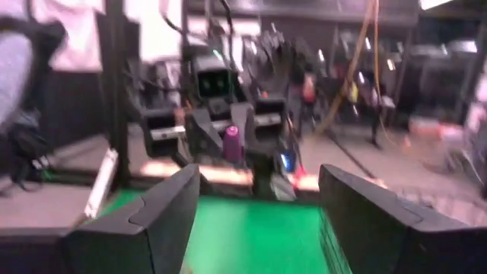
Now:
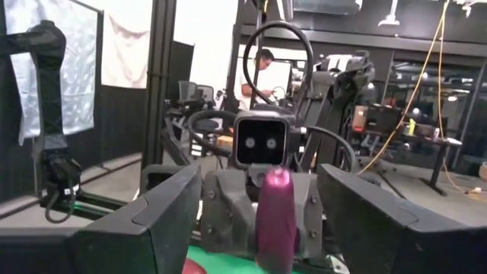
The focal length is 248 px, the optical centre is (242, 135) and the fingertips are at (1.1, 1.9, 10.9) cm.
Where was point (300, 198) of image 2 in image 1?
[241, 122]
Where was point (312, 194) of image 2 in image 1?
[249, 117]
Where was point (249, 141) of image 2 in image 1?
[206, 84]
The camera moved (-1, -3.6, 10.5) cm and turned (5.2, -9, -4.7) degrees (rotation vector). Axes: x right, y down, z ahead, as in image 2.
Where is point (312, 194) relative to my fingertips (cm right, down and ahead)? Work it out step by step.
In image 1: (249, 117)
Lens distortion: small
With the camera's turn undone = (249, 117) rotated by (-5.2, 9, 4.7) degrees = (289, 142)
Disparity in y = 142 - 194 = -52 px
Pixels from centre = 142 - 135 = 7 px
Depth = (focal length × move down - pixels from centre × move ahead) / disparity = (248 × (-3.6) - 7 × 10.5) / (-52) = (-892.8 - 73.5) / (-52) = -966.3 / (-52) = 18.6 cm
Right of the camera = (x - centre x) × depth / focal length = (312 - 242) × 18.6 / 248 = 5.2 cm
Down from the camera = (y - centre y) × depth / focal length = (194 - 135) × 18.6 / 248 = 4.4 cm
From the fingertips = (right, down, depth) - fingertips = (5.2, 4.4, 18.6) - (1.1, 1.9, 10.9) = (4.1, 2.5, 7.7) cm
Is that point where the fingertips would close? no
